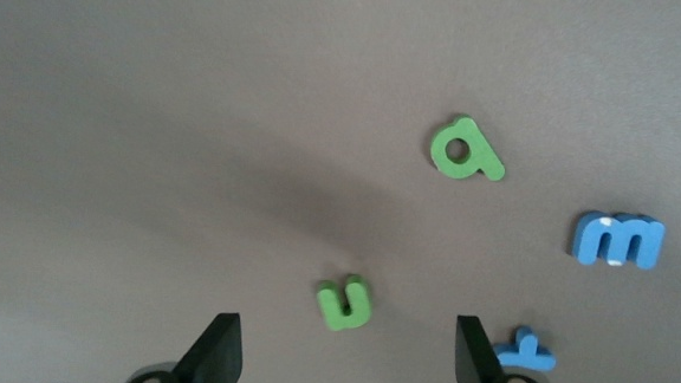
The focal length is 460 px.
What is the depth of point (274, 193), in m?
0.214
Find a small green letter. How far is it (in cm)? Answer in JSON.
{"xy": [481, 157], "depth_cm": 20.0}
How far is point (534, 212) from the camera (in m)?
0.213
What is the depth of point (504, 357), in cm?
22.8
